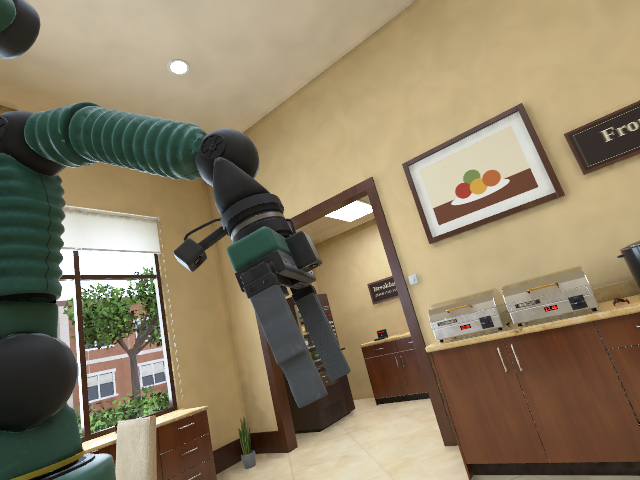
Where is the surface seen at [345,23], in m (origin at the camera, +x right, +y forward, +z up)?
(0.252, 3.491, 2.136)

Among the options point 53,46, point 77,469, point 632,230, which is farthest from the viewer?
point 53,46

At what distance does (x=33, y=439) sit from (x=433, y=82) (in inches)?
141.81

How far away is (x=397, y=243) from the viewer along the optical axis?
11.026 feet

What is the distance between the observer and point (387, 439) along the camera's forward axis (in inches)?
137.80

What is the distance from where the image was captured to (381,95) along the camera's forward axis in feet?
11.748

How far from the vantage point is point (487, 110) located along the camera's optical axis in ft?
9.778

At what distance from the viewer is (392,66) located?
11.591ft

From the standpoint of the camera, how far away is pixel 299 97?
4226mm

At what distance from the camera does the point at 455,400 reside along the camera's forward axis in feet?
7.833

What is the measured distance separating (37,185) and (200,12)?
10.595 feet

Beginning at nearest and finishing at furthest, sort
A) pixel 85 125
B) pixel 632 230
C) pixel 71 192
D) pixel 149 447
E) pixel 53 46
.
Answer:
pixel 85 125
pixel 149 447
pixel 632 230
pixel 53 46
pixel 71 192

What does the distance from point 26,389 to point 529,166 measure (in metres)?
3.152

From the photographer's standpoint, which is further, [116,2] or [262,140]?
[262,140]

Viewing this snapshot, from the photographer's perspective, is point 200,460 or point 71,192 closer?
point 200,460

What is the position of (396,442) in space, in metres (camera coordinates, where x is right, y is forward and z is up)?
(0.724, 3.350, -1.917)

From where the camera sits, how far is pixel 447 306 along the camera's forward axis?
253.9 centimetres

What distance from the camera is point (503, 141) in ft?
9.421

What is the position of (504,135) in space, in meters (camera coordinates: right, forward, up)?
(1.497, 2.871, 0.848)

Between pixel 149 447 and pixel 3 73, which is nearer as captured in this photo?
pixel 149 447

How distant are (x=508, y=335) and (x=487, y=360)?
226mm

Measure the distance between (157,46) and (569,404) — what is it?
4151 mm

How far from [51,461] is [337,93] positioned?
399.8 centimetres
